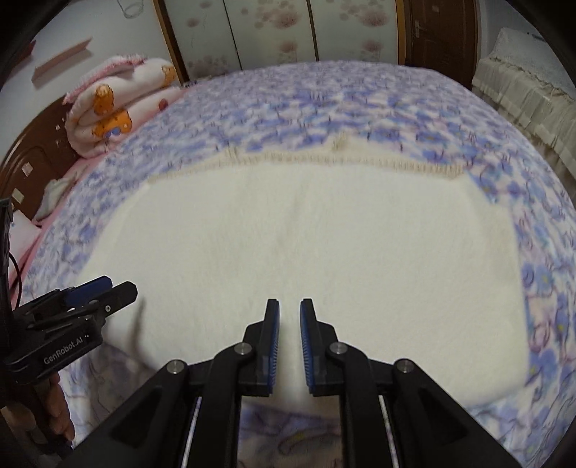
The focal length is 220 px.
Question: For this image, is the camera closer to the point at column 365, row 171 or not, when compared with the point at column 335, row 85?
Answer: Yes

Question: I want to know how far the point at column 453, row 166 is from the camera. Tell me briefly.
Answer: Somewhere near 0.251 m.

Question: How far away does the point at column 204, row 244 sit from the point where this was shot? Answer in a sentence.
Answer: I'd say 0.222 m.

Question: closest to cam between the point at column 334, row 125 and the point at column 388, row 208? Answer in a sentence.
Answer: The point at column 388, row 208 is closer to the camera.

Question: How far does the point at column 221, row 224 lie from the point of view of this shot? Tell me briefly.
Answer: About 0.232 m from the camera.

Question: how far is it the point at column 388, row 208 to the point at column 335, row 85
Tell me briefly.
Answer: About 0.588 m.

